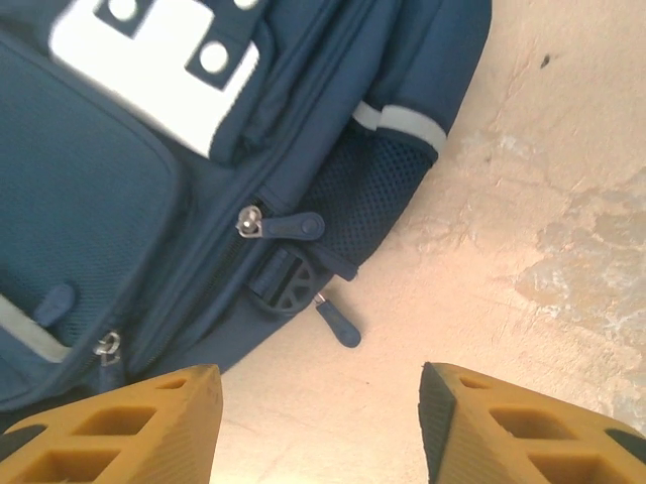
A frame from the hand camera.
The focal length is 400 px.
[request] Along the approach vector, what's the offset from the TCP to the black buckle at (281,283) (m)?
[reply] 0.087
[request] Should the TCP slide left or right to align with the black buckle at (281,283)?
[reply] left
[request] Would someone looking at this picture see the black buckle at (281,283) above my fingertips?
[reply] yes
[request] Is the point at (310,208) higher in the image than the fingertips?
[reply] yes
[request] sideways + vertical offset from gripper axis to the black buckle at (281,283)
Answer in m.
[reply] 0.020 left / 0.029 down
